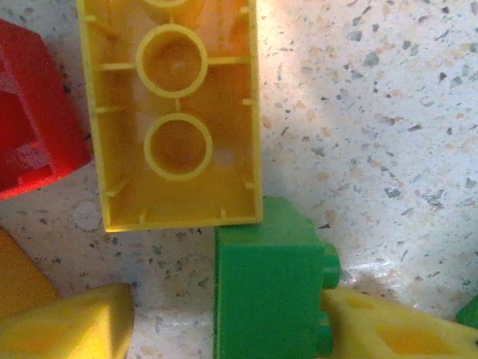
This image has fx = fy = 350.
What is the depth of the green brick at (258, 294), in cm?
6.4
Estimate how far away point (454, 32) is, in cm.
8.6
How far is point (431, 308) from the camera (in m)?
0.101
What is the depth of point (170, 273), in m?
0.097
